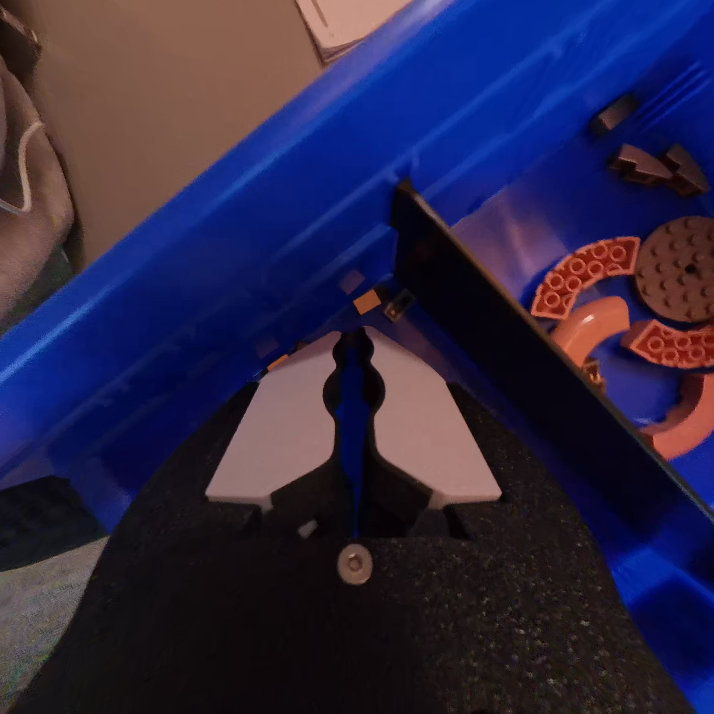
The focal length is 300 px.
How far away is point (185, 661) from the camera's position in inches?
1.56

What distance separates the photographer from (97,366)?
0.067 metres

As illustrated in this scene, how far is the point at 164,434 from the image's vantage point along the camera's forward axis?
0.124 m

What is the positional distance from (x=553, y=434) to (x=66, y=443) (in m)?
0.170

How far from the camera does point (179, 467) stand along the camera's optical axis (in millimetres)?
69

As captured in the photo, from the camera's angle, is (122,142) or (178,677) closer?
(178,677)

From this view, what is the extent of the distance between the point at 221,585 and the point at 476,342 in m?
0.106

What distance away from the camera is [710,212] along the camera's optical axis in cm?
13.7

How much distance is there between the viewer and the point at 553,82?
0.085 m

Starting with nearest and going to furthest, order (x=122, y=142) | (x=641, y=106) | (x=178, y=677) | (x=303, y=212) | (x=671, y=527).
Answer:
(x=178, y=677) → (x=303, y=212) → (x=671, y=527) → (x=641, y=106) → (x=122, y=142)

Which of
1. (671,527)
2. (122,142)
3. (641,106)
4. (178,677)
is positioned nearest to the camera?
(178,677)

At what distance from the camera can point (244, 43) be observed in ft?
0.533

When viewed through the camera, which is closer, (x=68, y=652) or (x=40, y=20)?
(x=68, y=652)

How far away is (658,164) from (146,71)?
10.38 inches

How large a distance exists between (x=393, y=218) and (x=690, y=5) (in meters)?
0.117

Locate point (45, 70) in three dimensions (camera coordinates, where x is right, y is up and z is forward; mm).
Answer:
(-180, 166, 173)

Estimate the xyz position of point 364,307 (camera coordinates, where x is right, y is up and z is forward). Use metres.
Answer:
(0.004, 0.024, 0.143)

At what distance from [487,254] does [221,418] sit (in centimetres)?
13.5

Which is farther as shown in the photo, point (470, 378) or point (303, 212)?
point (470, 378)

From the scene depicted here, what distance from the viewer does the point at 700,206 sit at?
138mm

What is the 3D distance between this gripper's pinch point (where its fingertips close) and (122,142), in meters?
0.175

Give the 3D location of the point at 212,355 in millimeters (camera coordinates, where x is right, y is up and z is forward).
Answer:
(-47, 1, 98)

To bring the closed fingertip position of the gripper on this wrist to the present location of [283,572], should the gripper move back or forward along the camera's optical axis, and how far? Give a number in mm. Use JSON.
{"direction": "back", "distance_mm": 95}

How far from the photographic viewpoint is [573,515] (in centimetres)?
6.0

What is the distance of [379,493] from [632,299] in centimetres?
15.6

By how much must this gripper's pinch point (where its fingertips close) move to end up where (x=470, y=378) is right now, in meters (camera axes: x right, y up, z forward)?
(0.058, -0.021, 0.005)

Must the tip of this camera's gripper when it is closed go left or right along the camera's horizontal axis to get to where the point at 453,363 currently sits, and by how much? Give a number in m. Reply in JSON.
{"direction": "right", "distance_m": 0.050}
